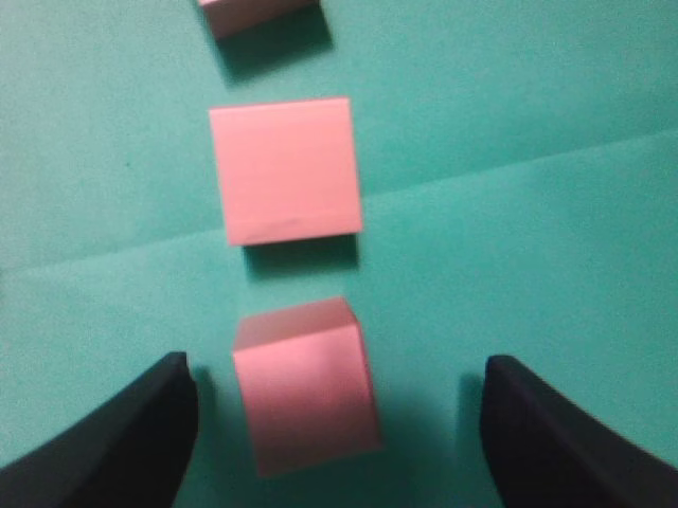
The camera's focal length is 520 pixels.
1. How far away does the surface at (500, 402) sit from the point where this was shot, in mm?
Maybe 106 millimetres.
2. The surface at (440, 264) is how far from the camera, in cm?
It's about 14.8 centimetres away.
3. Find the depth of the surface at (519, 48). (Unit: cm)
That's 14.4 centimetres.
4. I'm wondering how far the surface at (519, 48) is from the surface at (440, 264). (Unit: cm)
Looks like 6.4 centimetres.
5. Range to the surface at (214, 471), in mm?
It's about 146 millimetres away.
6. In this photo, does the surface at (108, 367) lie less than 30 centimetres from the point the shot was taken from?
Yes
